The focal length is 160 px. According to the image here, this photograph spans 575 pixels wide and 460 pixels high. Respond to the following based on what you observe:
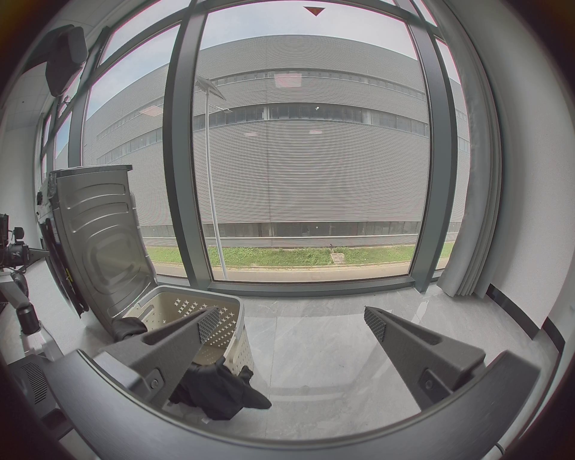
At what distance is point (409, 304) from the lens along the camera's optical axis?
2.437 ft

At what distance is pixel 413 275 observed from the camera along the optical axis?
0.898 meters

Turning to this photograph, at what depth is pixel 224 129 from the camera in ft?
2.238

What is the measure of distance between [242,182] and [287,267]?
0.556 m

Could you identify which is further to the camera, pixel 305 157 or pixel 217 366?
pixel 305 157

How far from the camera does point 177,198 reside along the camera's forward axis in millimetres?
651

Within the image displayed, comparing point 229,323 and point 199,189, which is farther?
point 199,189

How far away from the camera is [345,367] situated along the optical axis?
0.476m

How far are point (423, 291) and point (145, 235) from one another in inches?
78.68

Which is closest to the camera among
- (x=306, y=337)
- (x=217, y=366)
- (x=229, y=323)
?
(x=217, y=366)

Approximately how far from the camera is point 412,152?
69.7cm

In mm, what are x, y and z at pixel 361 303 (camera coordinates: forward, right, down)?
(819, 435, 437)

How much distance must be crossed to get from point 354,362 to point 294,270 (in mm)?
591

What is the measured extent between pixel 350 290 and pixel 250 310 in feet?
2.003

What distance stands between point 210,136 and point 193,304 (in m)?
0.790

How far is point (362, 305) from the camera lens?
807mm

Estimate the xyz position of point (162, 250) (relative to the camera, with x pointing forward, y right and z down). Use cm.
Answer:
(91.2, -88.4, 14.3)

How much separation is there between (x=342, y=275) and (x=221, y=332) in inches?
30.08

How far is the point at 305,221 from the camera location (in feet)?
2.767

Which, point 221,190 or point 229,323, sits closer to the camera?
point 229,323

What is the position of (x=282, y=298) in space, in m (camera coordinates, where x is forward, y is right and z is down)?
(0.902, -0.033, 0.419)

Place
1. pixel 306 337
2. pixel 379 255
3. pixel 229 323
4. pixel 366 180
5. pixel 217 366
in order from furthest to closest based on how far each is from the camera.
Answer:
1. pixel 379 255
2. pixel 366 180
3. pixel 306 337
4. pixel 229 323
5. pixel 217 366

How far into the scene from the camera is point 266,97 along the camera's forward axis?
2.058 ft
